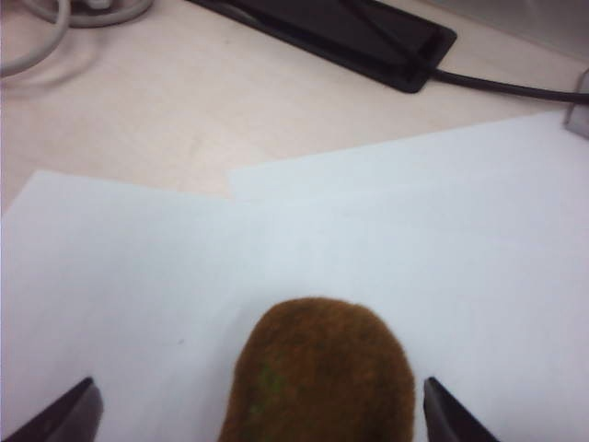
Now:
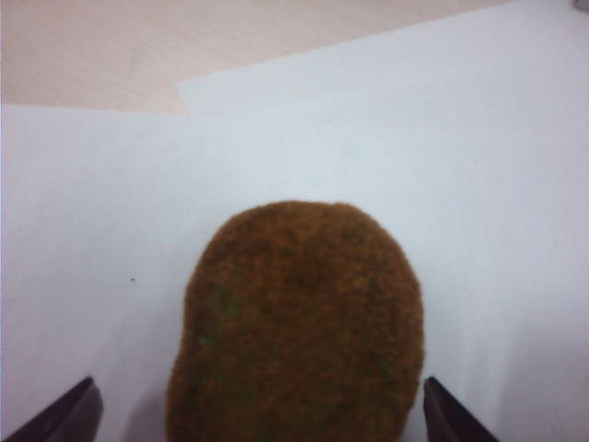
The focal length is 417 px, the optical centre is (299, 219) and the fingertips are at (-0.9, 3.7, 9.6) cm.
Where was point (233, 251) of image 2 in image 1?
[278, 339]
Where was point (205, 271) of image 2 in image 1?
[255, 352]
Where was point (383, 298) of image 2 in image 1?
[386, 389]
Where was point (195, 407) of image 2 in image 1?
out of view
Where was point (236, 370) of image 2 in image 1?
[278, 436]
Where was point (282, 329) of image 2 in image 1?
[312, 407]
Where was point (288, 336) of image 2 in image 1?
[317, 414]
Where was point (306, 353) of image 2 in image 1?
[329, 428]
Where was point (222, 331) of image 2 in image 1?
[269, 404]
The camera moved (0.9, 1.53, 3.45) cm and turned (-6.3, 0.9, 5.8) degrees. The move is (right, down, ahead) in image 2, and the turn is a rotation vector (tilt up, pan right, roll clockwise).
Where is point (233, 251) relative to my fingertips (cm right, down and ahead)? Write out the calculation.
Match in image 1: (278, 339)
Lens distortion: small
Without the rotation = (278, 339) rotated by (6.3, -0.9, -5.8) degrees = (282, 293)
Disparity in x = 282 - 233 = 49 px
Pixels from centre = 282 - 299 = -17 px
Depth = (focal length × move right - pixels from centre × move ahead) / disparity = (417 × 0.9 - (-17) × 3.45) / 49 = (375.3 - (-58.65)) / 49 = 433.95 / 49 = 8.9 cm
Right of the camera = (x - centre x) × depth / focal length = (233 - 299) × 8.9 / 417 = -1.4 cm
Down from the camera = (y - centre y) × depth / focal length = (251 - 219) × 8.9 / 417 = 0.7 cm
Offset = (right, down, depth) - fingertips = (-1.4, 0.7, 8.9) - (-0.9, 3.7, 9.6) = (-0.5, -3.0, -0.7) cm
Between the fingers? no
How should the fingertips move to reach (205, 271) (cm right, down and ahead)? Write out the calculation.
Match in image 1: (255, 352)
Lens distortion: small
Without the rotation = (255, 352) rotated by (6.3, -0.9, -5.8) degrees = (261, 307)
Disparity in x = 261 - 205 = 56 px
Pixels from centre = 261 - 299 = -38 px
Depth = (focal length × move right - pixels from centre × move ahead) / disparity = (417 × 0.9 - (-38) × 3.45) / 56 = (375.3 - (-131.1)) / 56 = 506.4 / 56 = 9.0 cm
Right of the camera = (x - centre x) × depth / focal length = (205 - 299) × 9.0 / 417 = -2.0 cm
Down from the camera = (y - centre y) × depth / focal length = (271 - 219) × 9.0 / 417 = 1.1 cm
Offset = (right, down, depth) - fingertips = (-2.0, 1.1, 9.0) - (-0.9, 3.7, 9.6) = (-1.1, -2.6, -0.6) cm
Between the fingers? no
